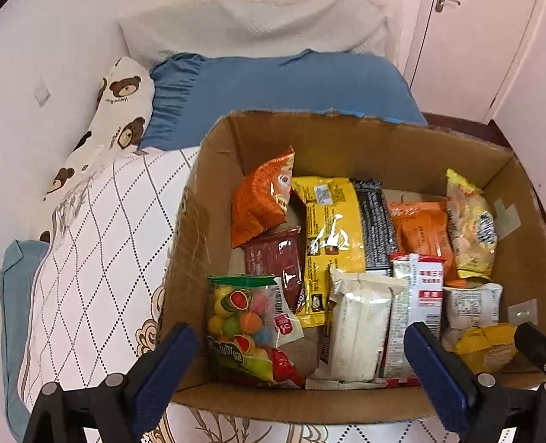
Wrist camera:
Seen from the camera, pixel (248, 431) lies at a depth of 20 cm.
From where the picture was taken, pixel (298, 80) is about 112 cm away.
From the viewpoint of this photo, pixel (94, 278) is 29 cm away.
